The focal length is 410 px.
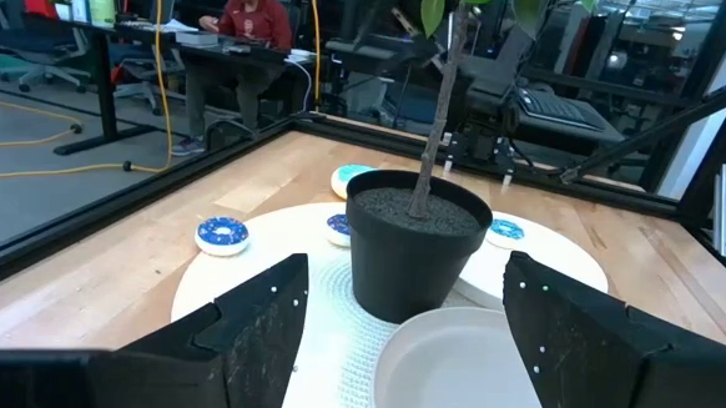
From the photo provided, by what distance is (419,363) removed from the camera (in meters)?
0.30

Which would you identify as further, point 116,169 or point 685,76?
point 685,76

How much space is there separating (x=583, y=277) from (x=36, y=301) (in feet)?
1.62

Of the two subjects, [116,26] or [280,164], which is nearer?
[280,164]

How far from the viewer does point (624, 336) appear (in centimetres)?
6.5

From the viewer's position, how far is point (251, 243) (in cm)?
41.2

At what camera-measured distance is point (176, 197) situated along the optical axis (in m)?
0.48

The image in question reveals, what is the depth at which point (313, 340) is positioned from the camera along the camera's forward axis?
0.31 metres

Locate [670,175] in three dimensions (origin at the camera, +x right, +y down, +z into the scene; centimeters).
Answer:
(220.9, -20.7, 282.5)

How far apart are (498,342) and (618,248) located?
0.33 meters

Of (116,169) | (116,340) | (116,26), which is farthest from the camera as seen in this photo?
(116,169)

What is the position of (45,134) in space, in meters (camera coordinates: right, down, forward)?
(-2.062, -0.454, 2.637)

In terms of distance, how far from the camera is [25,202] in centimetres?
189.5

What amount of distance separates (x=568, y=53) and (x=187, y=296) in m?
3.65

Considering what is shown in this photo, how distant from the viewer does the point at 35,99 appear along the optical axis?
3.20 meters

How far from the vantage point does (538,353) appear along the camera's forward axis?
89 mm

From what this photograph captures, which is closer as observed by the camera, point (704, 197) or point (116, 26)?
point (704, 197)

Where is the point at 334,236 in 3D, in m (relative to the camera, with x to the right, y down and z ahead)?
(-0.030, 0.034, 0.432)

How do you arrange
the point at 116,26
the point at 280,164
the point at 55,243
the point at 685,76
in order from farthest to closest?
the point at 685,76 > the point at 116,26 > the point at 280,164 > the point at 55,243

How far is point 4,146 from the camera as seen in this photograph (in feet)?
7.81

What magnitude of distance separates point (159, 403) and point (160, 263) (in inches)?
14.33

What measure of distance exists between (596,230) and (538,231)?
0.17 meters

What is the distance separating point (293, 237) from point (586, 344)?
1.252 ft
